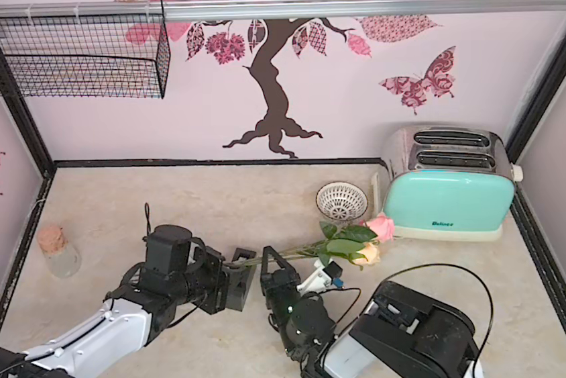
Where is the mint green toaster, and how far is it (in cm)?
(434, 195), 101.6 cm
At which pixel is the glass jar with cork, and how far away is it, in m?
(64, 258), 0.984 m
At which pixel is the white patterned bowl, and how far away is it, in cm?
(341, 199), 112.8 cm
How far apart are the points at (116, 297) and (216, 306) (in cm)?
20.7
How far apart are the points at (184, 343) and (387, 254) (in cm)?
46.9
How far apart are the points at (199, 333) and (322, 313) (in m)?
0.296
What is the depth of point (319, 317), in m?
0.747
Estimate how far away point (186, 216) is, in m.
1.131
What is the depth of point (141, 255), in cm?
70.3
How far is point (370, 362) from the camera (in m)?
0.668
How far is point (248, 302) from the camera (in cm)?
98.6
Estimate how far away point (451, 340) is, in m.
0.569
